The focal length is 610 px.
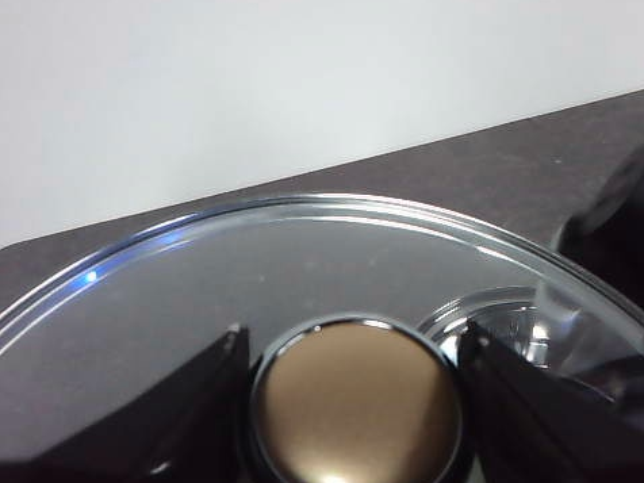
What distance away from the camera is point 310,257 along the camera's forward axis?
22.3 cm

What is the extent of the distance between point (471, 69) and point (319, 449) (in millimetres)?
877

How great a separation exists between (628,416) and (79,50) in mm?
762

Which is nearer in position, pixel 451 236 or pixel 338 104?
pixel 451 236

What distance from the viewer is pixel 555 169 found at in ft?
2.79

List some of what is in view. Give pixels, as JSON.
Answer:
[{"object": "glass lid", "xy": [184, 287]}]

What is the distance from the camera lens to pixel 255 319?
8.36 inches

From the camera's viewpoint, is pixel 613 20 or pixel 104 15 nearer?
pixel 104 15

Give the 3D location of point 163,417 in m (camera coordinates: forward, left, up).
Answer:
(0.093, 0.023, -0.026)

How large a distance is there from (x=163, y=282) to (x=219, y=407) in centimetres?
12.0

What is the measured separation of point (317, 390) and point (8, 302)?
2.699ft

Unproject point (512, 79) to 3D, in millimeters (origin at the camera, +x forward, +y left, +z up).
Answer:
(924, -292, 250)

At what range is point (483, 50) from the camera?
88.5cm

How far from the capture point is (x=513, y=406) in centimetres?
9.4

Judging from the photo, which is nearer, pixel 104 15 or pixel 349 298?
pixel 349 298

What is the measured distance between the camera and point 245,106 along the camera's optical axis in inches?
34.02

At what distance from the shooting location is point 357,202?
233 mm

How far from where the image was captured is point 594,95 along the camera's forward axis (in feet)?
3.19
